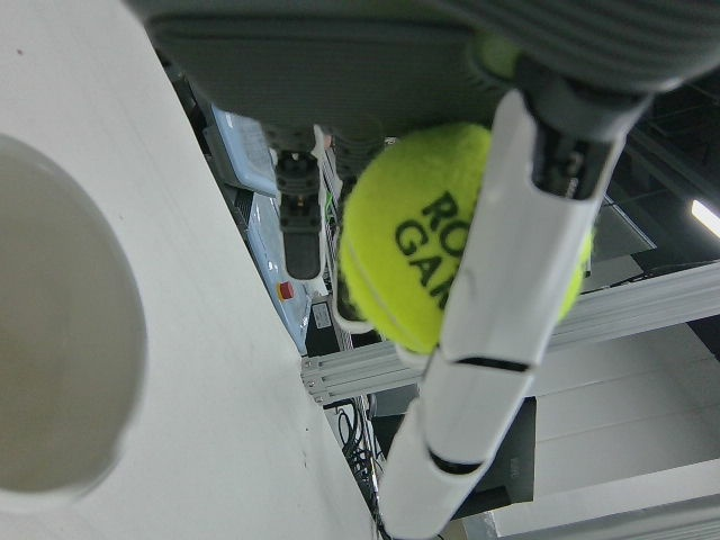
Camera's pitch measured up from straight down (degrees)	84°
